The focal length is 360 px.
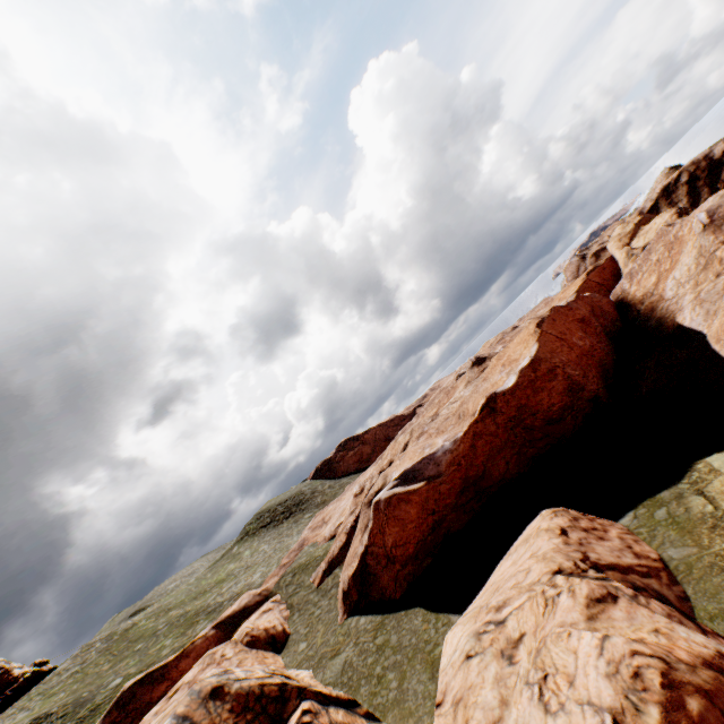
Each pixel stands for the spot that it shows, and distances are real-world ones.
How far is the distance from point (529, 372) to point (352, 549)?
59.9 feet

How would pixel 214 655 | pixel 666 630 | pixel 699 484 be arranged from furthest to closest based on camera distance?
pixel 214 655
pixel 699 484
pixel 666 630

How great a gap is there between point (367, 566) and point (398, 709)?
956cm

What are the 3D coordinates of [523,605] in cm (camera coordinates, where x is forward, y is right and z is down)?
(1245, 555, 839)

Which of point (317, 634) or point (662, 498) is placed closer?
point (662, 498)

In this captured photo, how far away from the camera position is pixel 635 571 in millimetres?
13516

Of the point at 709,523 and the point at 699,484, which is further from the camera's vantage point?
the point at 699,484

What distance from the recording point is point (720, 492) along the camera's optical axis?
1587 cm

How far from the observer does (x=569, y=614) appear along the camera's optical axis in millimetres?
10484

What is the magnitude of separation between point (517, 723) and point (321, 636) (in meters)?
18.1

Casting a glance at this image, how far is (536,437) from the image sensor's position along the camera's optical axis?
28.0 metres

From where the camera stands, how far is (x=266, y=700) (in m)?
14.3

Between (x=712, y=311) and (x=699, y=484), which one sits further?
(x=712, y=311)

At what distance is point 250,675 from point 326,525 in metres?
28.8

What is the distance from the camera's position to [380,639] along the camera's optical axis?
19.9 meters

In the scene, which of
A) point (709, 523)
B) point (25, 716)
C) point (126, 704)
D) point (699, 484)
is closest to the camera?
point (709, 523)

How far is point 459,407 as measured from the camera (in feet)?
115

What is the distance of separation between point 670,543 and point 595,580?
19.0 feet

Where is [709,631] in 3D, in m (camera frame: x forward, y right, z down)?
(9.91, 9.52, 7.38)

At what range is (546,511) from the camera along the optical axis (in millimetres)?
18625

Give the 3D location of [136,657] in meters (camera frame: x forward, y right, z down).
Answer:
(36.19, -22.56, 29.57)

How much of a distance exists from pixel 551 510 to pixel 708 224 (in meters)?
28.8

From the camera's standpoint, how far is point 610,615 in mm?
10055
